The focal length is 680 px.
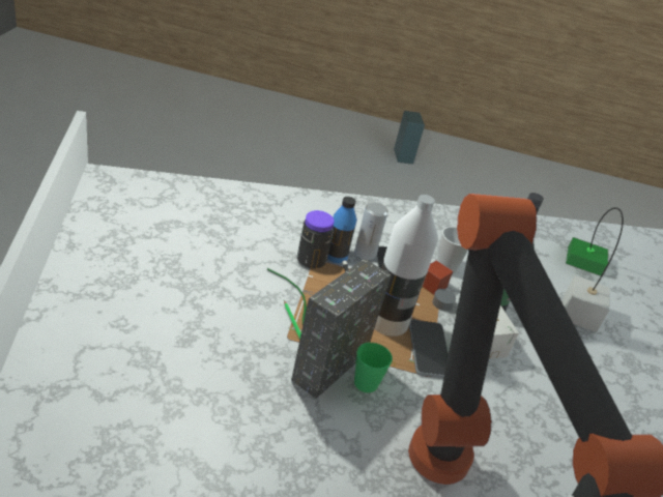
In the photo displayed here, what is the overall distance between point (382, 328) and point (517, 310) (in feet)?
1.49

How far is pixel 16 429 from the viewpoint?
107.2 cm

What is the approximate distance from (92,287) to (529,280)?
0.85 metres

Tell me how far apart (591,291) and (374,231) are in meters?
0.50

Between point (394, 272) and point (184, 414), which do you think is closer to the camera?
point (184, 414)

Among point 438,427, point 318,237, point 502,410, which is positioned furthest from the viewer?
point 318,237

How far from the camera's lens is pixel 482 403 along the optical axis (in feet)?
3.61

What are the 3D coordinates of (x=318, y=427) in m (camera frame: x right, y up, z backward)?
(-0.023, -0.311, -1.181)

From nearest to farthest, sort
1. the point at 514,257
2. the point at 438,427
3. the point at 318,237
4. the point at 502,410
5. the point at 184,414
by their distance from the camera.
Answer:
the point at 514,257, the point at 438,427, the point at 184,414, the point at 502,410, the point at 318,237

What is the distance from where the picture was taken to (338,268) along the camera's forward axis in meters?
1.54

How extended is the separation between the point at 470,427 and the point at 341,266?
1.855ft

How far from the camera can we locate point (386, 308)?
135.5 cm

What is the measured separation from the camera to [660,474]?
2.837 feet

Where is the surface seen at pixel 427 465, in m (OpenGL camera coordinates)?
(0.158, -0.358, -1.119)

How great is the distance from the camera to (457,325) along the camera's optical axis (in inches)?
41.49

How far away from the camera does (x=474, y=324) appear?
103.2cm

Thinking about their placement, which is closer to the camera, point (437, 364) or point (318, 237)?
point (437, 364)

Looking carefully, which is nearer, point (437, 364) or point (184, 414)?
point (184, 414)

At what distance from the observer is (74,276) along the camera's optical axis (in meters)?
1.37

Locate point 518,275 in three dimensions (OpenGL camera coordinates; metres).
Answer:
(0.265, -0.039, -0.960)

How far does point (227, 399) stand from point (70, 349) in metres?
0.30

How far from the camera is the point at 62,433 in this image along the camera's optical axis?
3.546 ft

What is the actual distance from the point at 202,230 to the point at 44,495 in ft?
2.32
